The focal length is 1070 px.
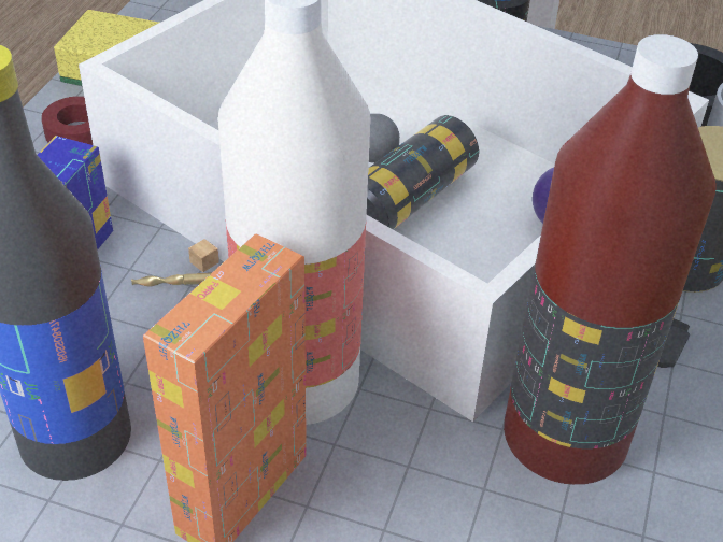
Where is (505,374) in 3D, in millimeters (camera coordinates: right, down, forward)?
(102, 74, 760)

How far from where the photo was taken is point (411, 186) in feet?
2.845

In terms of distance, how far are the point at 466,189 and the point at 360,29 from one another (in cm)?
21.4

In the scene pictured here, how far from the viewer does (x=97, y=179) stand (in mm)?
836

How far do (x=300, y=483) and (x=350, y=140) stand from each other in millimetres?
246

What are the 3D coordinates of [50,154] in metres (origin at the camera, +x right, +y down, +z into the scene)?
(-0.238, -0.089, 0.815)

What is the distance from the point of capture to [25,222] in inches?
22.42

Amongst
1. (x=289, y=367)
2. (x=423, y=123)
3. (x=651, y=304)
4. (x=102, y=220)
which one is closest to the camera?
(x=651, y=304)

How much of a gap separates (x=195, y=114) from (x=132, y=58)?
0.350 ft

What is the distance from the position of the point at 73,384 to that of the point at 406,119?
470mm

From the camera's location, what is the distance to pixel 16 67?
2.459 meters

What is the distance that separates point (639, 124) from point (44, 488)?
442 mm

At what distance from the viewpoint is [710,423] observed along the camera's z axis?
0.758m

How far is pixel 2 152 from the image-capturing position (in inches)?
21.56

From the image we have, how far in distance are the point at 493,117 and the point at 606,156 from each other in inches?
17.17

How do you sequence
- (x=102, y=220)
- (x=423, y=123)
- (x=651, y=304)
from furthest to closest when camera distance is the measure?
(x=423, y=123) → (x=102, y=220) → (x=651, y=304)

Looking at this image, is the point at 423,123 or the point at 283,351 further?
the point at 423,123

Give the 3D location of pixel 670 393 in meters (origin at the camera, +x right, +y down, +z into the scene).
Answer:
(0.226, 0.089, 0.777)

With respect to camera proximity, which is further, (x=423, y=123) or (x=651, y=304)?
(x=423, y=123)

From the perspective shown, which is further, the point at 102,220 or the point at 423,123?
the point at 423,123

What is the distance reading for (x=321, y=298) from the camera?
0.663 metres

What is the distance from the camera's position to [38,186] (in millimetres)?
570

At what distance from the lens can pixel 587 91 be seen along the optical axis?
2.944 feet
